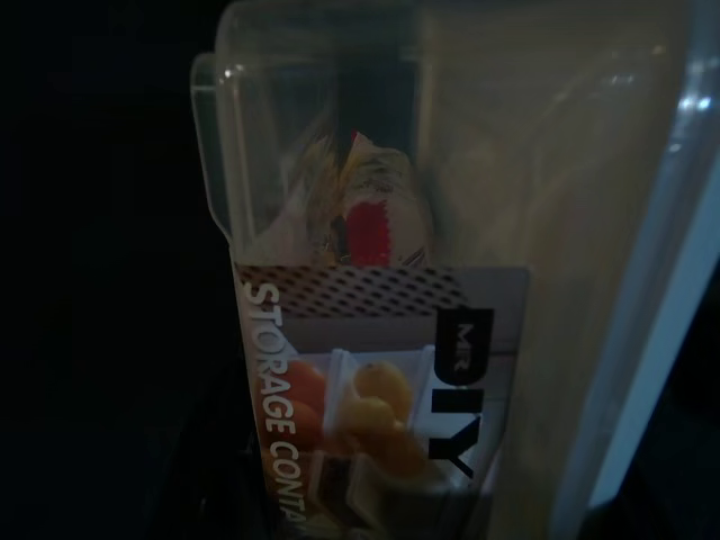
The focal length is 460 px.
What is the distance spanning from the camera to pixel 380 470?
0.218 feet

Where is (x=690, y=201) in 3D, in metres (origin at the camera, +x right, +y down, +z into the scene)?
(0.100, -0.021, 0.139)

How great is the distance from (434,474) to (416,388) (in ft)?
0.043

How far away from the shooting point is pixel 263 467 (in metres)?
0.067

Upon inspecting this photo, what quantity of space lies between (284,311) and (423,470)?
3.1 centimetres

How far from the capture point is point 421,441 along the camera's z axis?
65mm

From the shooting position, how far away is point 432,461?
2.59 inches

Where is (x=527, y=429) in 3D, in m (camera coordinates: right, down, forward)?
(0.031, 0.030, 0.087)

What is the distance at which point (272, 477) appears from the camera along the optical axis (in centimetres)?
6.8

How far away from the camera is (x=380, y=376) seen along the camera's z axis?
0.065 m

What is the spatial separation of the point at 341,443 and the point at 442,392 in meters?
0.016

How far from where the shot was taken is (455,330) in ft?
0.207

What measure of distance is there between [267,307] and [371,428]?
2.3 centimetres

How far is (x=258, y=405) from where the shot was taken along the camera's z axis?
6.7 centimetres

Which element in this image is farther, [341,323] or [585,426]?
[585,426]

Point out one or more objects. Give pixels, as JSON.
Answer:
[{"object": "clear plastic storage container", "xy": [449, 226]}]

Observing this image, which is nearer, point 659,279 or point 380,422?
point 380,422
